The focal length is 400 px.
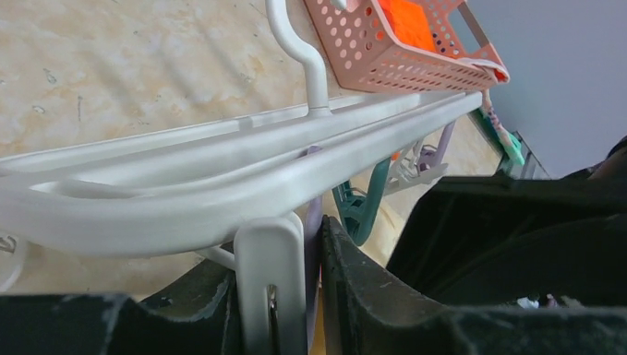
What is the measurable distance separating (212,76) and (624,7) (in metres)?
0.637

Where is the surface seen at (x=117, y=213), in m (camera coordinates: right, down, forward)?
(-0.039, 0.007, 0.077)

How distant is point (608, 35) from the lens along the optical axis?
0.633 metres

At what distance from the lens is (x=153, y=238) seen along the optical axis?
78 millimetres

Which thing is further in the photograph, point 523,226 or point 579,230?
point 523,226

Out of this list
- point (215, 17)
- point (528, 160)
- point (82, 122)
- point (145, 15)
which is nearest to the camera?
point (82, 122)

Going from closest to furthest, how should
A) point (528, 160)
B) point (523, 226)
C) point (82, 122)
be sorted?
point (523, 226) < point (82, 122) < point (528, 160)

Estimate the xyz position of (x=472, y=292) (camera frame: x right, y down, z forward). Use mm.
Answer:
(51, 38, 133)

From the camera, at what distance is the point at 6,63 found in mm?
217

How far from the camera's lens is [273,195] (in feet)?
0.292

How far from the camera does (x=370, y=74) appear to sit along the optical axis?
16.49 inches

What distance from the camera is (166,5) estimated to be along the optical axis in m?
0.319

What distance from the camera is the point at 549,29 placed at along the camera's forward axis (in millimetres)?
667

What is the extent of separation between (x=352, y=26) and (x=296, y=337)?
372 millimetres

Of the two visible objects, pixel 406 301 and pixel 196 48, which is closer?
pixel 406 301

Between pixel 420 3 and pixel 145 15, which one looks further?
pixel 420 3

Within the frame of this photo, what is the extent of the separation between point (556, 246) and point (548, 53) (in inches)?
27.40

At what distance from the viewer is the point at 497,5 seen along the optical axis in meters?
0.688

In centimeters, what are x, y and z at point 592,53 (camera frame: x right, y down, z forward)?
(44.1, -19.6, 65.2)

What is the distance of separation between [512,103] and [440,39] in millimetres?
215

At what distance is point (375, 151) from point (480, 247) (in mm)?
53

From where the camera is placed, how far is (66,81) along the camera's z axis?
0.236 m

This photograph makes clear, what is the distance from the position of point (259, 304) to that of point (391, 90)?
0.429 meters
